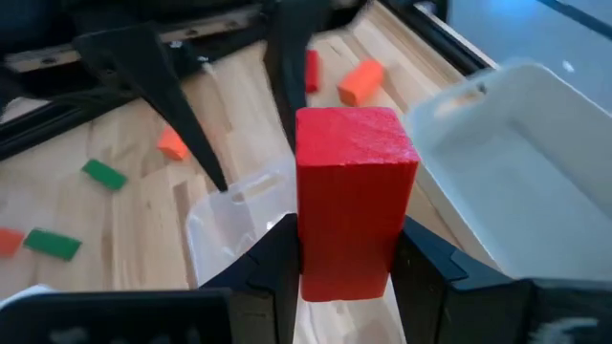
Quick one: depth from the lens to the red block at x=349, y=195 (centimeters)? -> ~7.8 cm
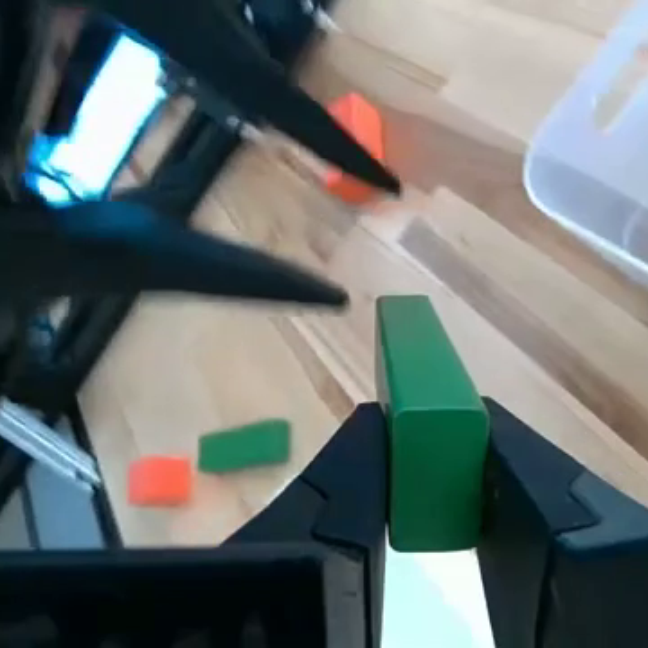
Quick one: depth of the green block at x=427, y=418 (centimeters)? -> ~8.4 cm
